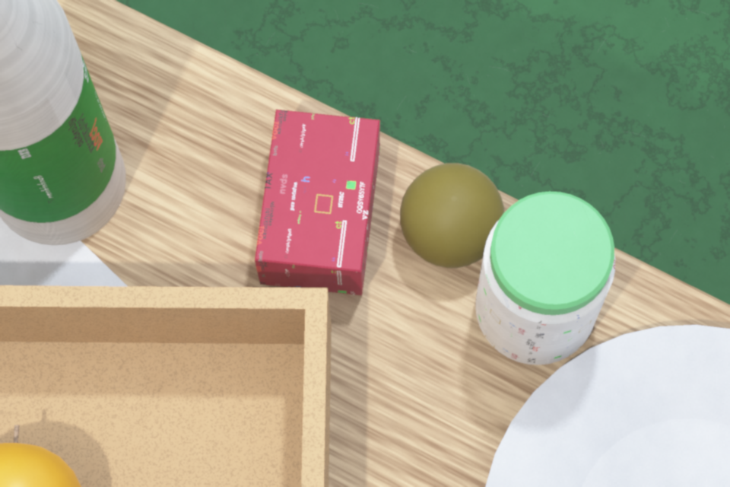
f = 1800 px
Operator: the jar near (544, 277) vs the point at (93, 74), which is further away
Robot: the point at (93, 74)
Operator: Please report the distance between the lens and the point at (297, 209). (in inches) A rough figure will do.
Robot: around 38 in
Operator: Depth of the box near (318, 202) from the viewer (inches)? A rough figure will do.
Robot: around 38 in
